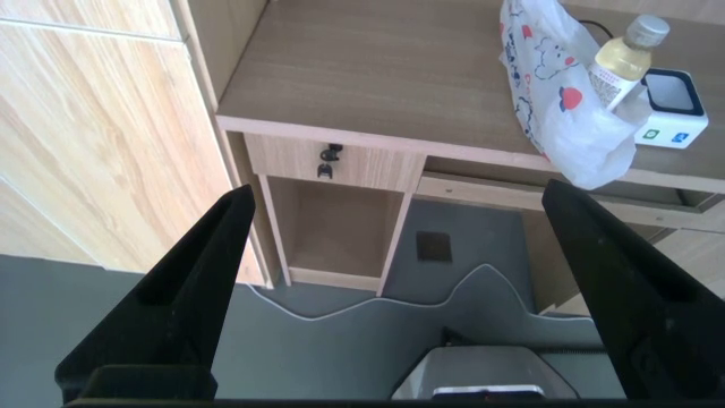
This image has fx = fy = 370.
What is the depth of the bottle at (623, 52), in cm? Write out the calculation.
True size ≈ 5.9 cm
Opposite edges: (609, 40), (645, 73)
Apparent size = sqrt((645 - 609)^2 + (73 - 40)^2) = 49 px
Depth = focal length * true size / apparent size = 370 * 5.9 / 49 = 44.6 cm
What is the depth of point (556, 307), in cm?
99.7
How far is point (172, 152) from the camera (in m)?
0.572
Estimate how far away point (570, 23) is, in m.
0.602
